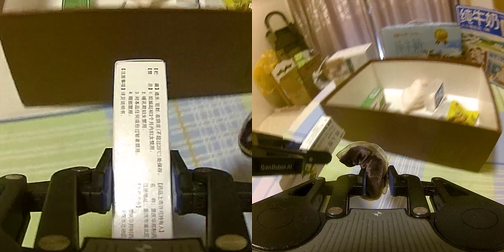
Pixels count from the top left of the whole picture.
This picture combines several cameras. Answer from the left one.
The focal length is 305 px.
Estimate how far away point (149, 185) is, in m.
0.128
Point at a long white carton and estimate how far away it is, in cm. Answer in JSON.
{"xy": [140, 133], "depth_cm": 13.8}
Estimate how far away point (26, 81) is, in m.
0.247
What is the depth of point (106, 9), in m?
0.200
